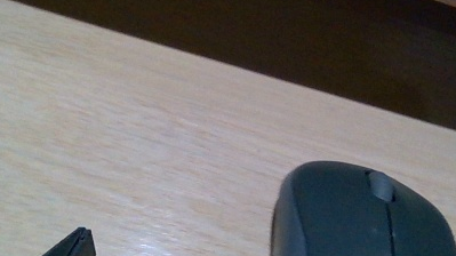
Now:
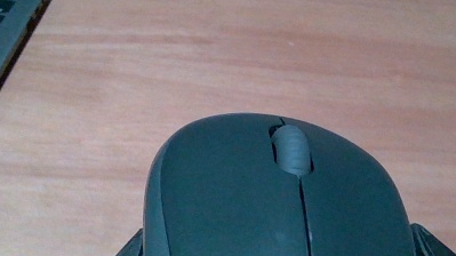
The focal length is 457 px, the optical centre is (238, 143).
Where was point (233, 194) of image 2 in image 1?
moved
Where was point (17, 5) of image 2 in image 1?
out of view
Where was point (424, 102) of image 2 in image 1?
out of view
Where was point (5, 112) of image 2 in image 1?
out of view
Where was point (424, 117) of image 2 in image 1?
out of view
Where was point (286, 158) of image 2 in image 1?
moved
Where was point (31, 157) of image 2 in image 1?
out of view
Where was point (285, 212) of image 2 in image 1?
moved
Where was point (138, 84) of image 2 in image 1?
out of view
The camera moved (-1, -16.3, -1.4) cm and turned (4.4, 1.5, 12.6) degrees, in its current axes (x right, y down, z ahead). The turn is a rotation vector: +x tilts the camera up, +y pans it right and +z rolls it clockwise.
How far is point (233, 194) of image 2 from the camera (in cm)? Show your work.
Match in image 1: it moved, so can't triangulate
Depth ≈ 8.5 cm
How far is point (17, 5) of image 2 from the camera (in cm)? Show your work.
Match in image 1: out of view, so can't triangulate
Depth ≈ 29.6 cm
